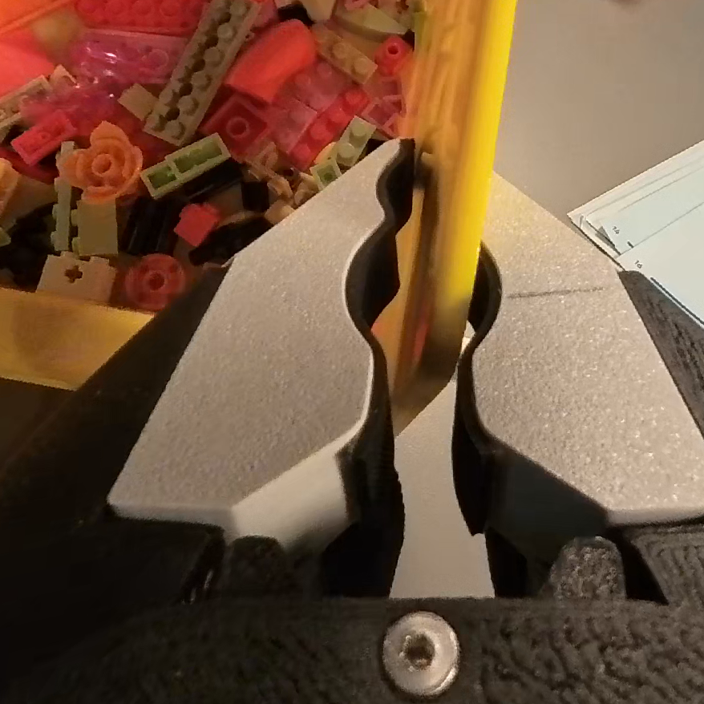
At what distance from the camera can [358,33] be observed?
7.43 inches

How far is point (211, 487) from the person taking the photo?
0.241ft

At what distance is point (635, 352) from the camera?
8.0 cm

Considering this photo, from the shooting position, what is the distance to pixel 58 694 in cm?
5.8

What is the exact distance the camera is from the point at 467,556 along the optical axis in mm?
170

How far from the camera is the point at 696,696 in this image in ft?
0.17

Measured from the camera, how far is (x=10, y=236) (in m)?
0.18

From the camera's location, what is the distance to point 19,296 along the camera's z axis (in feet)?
0.47
